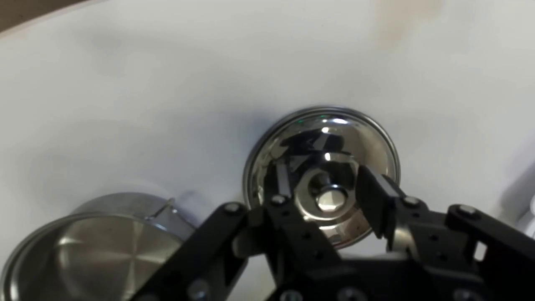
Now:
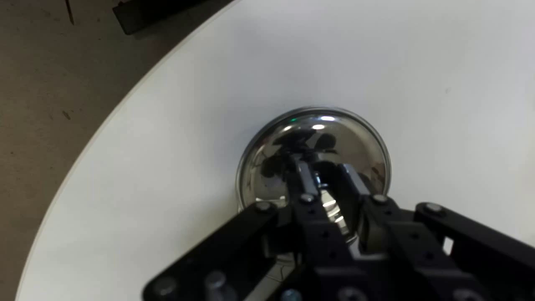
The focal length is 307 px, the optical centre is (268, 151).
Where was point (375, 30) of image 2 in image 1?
[285, 92]
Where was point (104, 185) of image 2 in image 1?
out of view
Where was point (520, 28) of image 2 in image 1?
[475, 148]
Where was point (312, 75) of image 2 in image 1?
[187, 123]
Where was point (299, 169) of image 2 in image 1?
moved
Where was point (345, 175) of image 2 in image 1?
on the gripper
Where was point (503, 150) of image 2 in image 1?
hidden
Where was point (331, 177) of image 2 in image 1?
moved
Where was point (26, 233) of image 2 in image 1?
out of view
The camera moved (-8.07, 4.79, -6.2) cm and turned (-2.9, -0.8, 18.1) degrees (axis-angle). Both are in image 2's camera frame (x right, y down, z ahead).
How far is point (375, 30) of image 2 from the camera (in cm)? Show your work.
Same point in image 1: (285, 92)
Lens distortion: small
With the camera's turn undone = (285, 92) rotated by (2.9, 0.8, -18.1) degrees = (268, 73)
Shift in x = 268 - 375 = -107 px
Pixels from centre = 268 - 268 = 0 px
Depth = (focal length × move right - pixels from centre × move ahead) / shift = (307 × (-8.07) - 0 × (-6.2)) / (-107) = (-2477.49 - 0) / (-107) = -2477.49 / (-107) = 23.2 cm
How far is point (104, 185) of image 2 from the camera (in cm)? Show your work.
Same point in image 1: out of view, so can't triangulate
Depth by eye ≈ 23.5 cm
